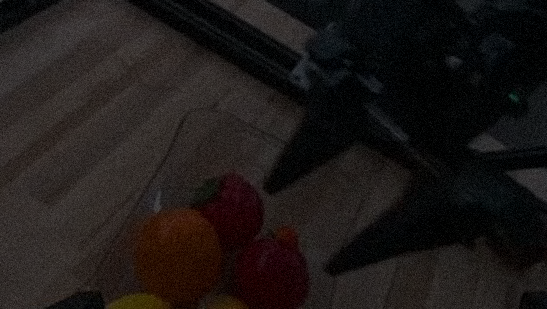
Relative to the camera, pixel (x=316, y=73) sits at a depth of 13.9 in.
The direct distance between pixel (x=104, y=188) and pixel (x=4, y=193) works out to 3.4 in.
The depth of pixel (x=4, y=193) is 19.3 in.
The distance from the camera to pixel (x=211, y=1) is 31.7 in.
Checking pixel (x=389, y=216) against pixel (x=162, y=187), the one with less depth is pixel (x=389, y=216).
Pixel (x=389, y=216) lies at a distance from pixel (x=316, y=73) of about 4.1 in.
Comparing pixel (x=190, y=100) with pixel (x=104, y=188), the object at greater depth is pixel (x=190, y=100).
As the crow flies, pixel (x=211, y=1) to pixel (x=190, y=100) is 7.9 in.
